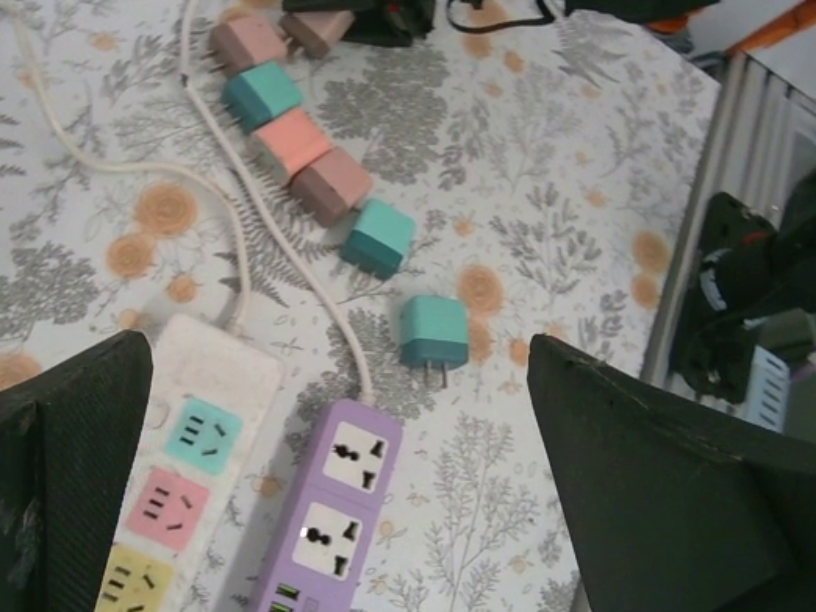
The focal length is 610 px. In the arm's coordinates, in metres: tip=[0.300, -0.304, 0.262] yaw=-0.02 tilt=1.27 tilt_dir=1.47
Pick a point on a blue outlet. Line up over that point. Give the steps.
Blue outlet: at (204, 434)
Going straight down, the gripper lands at: (234, 443)
Error right in the picture ≈ -0.017 m
Error up in the picture ≈ 0.005 m
Picture right, in the arm's axes = (cos(yaw), sin(yaw)) = (cos(-0.02), sin(-0.02)) = (1.000, -0.020)
Picture up, in the arm's axes = (-sin(yaw), cos(yaw)) = (0.020, 1.000)
Move = error right × picture right + error up × picture up = -0.017 × (1.000, -0.020) + 0.005 × (0.020, 1.000) = (-0.017, 0.005) m
New position = tip + move = (0.300, -0.304) + (-0.017, 0.005) = (0.283, -0.299) m
Length of the move = √((-0.017)² + 0.005²) = 0.018 m
Lined up to begin with (within 0.02 m)? 0.018 < 0.02, so yes
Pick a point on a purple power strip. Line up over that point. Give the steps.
Purple power strip: at (308, 579)
Going straight down, the gripper lands at: (234, 443)
Error right in the picture ≈ 0.046 m
Error up in the picture ≈ -0.070 m
Picture right, in the arm's axes = (cos(yaw), sin(yaw)) = (cos(-0.02), sin(-0.02)) = (1.000, -0.020)
Picture up, in the arm's axes = (-sin(yaw), cos(yaw)) = (0.020, 1.000)
Move = error right × picture right + error up × picture up = 0.046 × (1.000, -0.020) + (-0.070) × (0.020, 1.000) = (0.045, -0.071) m
New position = tip + move = (0.300, -0.304) + (0.045, -0.071) = (0.345, -0.375) m
Length of the move = √(0.045² + (-0.071)²) = 0.084 m
Lined up to begin with (within 0.02 m)? 0.084 ≥ 0.02, so no
